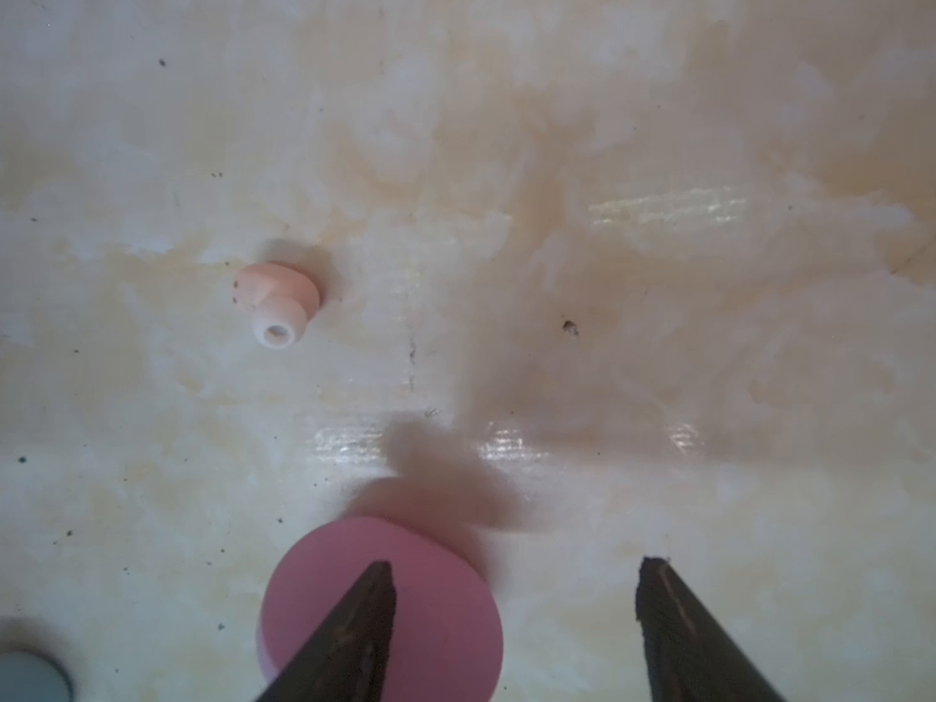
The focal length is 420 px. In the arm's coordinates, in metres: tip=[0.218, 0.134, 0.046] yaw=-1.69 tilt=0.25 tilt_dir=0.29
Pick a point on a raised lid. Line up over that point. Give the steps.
Raised lid: at (426, 611)
Where the gripper would land: (526, 490)
Offset right in the picture ≈ -0.025 m
Offset up in the picture ≈ -0.019 m
Picture right, in the arm's axes = (cos(yaw), sin(yaw)) = (cos(-1.69), sin(-1.69)) = (-0.119, -0.993)
Picture up, in the arm's axes = (-sin(yaw), cos(yaw)) = (0.993, -0.119)
Move = offset right × picture right + offset up × picture up = -0.025 × (-0.119, -0.993) + (-0.019) × (0.993, -0.119) = (-0.016, 0.027) m
New position = tip + move = (0.218, 0.134) + (-0.016, 0.027) = (0.202, 0.161) m
Length of the move = √((-0.016)² + 0.027²) = 0.031 m
Already lined up (within 0.02 m)? 0.031 ≥ 0.02, so no
